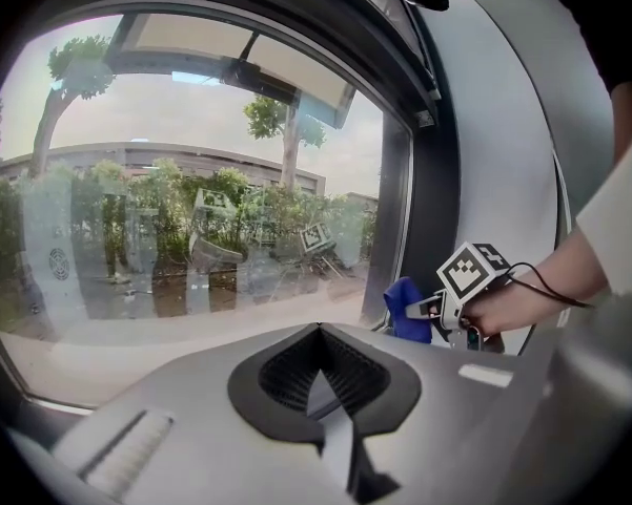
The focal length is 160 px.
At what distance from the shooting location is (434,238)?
339mm

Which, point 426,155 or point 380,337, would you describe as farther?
point 426,155

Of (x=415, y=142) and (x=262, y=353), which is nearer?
(x=262, y=353)

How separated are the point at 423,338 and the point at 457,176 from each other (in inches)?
15.00

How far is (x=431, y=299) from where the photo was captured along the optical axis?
0.220m

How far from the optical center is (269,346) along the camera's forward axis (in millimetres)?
74

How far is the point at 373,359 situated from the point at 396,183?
0.446 metres

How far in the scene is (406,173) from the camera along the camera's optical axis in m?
0.367

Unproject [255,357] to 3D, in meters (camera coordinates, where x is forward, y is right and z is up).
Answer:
(0.063, -0.028, -0.048)

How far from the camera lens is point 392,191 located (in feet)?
1.273

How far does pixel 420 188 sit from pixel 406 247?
0.529 ft

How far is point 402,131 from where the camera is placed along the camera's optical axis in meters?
0.336

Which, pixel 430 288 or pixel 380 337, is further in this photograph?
pixel 430 288

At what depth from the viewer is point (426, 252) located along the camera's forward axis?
0.357 m

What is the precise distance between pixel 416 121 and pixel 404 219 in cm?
27.6

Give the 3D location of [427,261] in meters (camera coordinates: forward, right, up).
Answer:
(0.357, 0.287, -0.026)

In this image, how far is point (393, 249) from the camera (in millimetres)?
413
